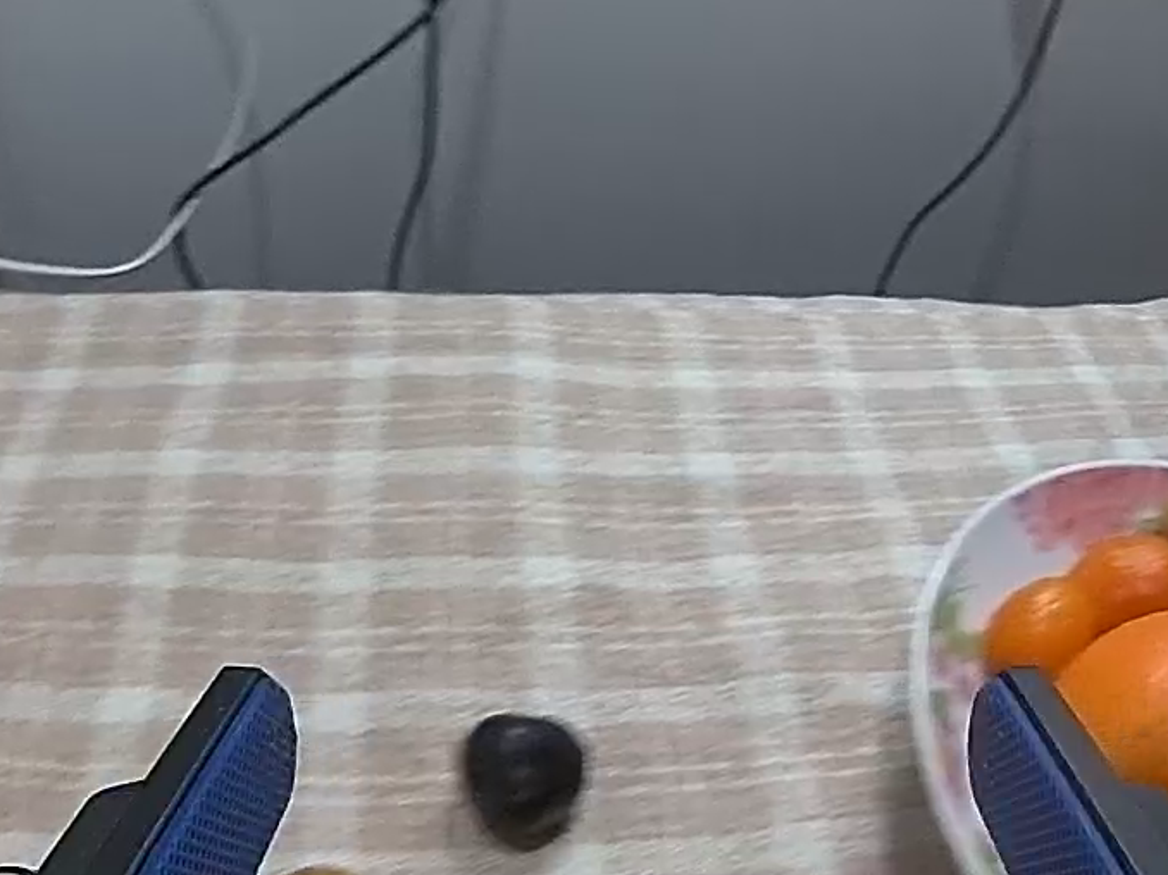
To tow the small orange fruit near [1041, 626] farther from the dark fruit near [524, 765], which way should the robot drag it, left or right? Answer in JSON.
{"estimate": "right"}
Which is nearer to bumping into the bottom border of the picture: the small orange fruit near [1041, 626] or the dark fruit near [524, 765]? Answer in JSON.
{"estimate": "the dark fruit"}
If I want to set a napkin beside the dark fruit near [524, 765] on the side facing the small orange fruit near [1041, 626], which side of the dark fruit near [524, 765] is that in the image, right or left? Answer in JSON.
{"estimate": "right"}
